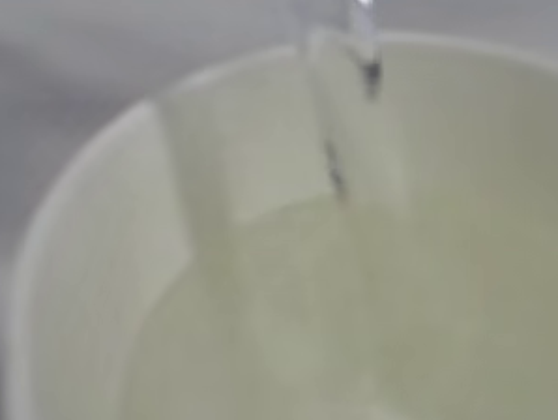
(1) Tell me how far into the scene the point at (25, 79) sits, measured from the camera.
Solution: It's roughly 32.6 cm from the lens.
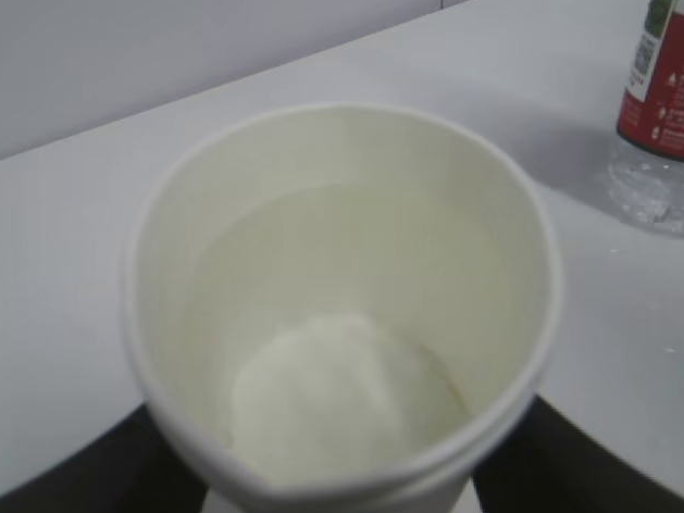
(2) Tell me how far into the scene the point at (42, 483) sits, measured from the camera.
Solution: It's roughly 7.3 cm from the lens.
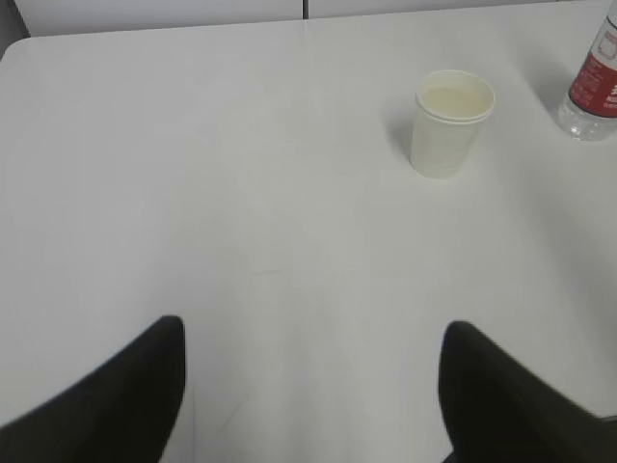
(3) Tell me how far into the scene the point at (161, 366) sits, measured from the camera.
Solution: It's roughly 10.1 cm from the lens.
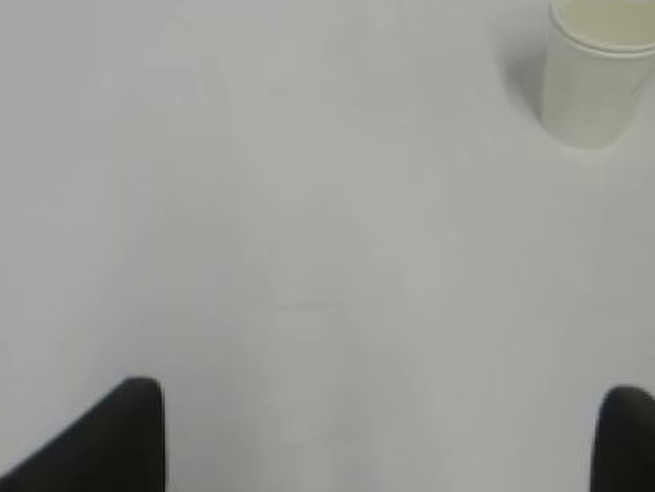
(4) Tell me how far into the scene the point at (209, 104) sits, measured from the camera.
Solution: It's roughly 47.3 cm from the lens.
